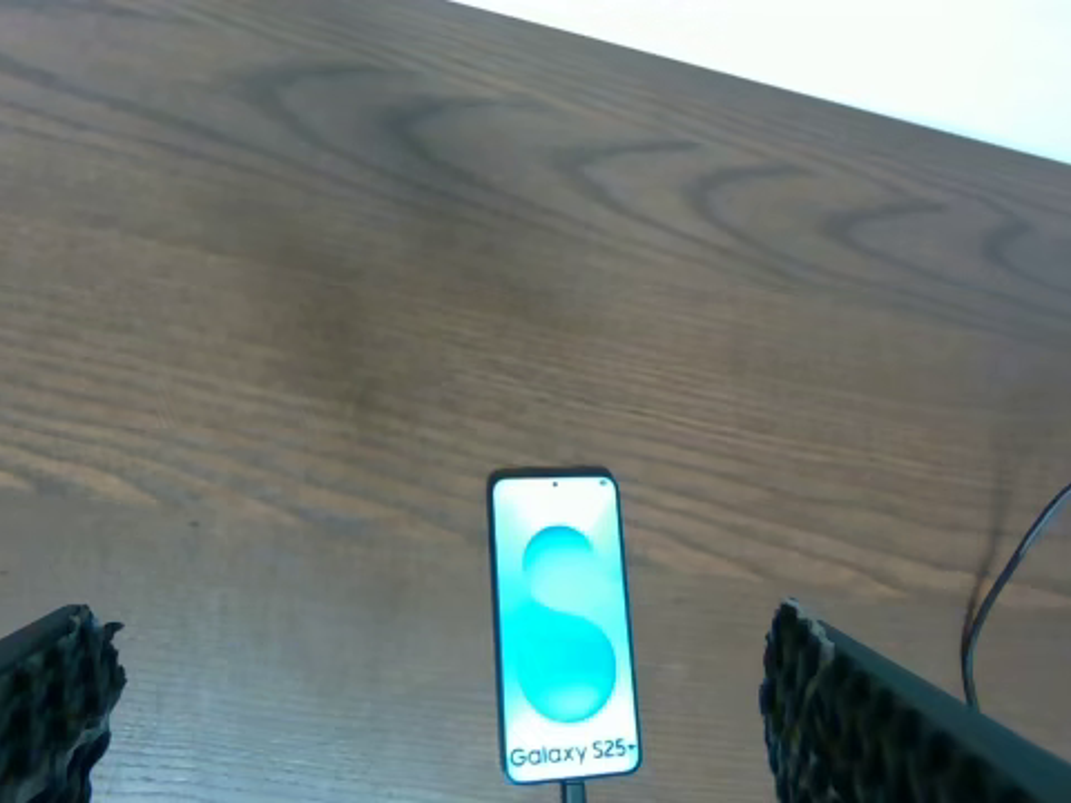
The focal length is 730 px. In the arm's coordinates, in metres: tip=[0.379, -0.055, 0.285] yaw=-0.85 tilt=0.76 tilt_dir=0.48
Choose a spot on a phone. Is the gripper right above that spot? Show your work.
Phone: at (567, 703)
Where the gripper would land: (315, 621)
Offset right in the picture ≈ 0.133 m
Offset up in the picture ≈ -0.040 m
Picture right, in the arm's axes = (cos(yaw), sin(yaw)) = (cos(-0.85), sin(-0.85)) = (0.660, -0.751)
Picture up, in the arm's axes = (-sin(yaw), cos(yaw)) = (0.751, 0.660)
Move = offset right · picture right + offset up · picture up = 0.133 · (0.660, -0.751) + (-0.040) · (0.751, 0.660) = (0.058, -0.126) m
New position = tip + move = (0.379, -0.055) + (0.058, -0.126) = (0.437, -0.181) m
Distance to move = √(0.058² + (-0.126)²) = 0.139 m
Lined up (within 0.02 m)? 0.139 ≥ 0.02, so no
